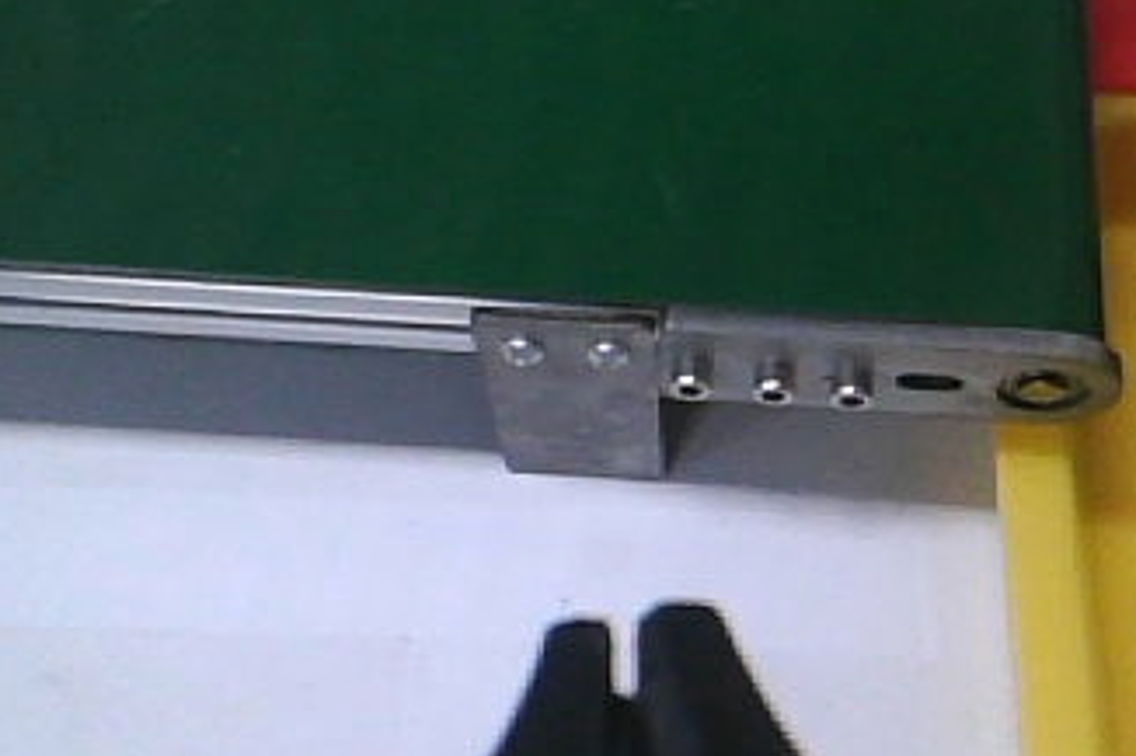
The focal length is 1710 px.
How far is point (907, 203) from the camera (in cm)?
31.2
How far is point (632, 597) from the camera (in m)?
0.35
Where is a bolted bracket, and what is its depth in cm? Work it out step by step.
Position in the image: (573, 381)
Edges: (489, 393), (656, 393)
Size in the image = 656 - 489 = 167 px
Physical size: about 3.3 cm
Depth = focal length * physical size / size in the image = 1710 * 3.3 / 167 = 33.8 cm
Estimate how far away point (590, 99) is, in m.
0.33
